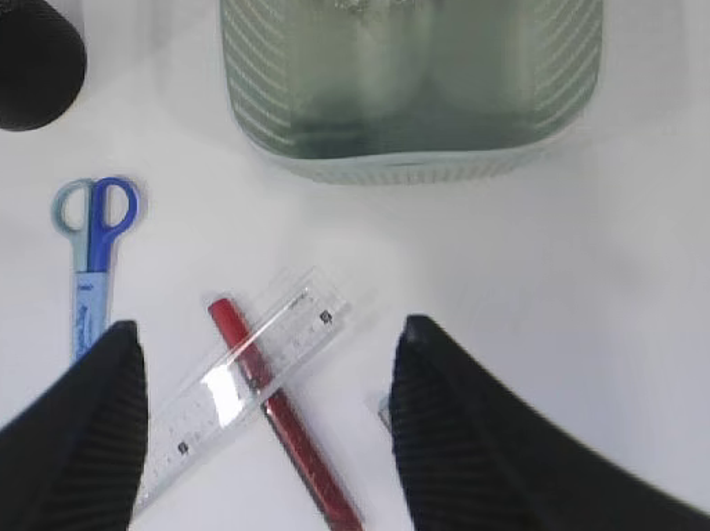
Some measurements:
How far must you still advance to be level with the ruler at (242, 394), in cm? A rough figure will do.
The ruler at (242, 394) is 17 cm ahead.
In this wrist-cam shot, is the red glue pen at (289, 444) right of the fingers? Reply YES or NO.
YES
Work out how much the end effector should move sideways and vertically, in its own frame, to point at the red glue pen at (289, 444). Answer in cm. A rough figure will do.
Shift 1 cm right and 17 cm down.
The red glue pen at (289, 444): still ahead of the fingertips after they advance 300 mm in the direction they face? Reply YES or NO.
NO
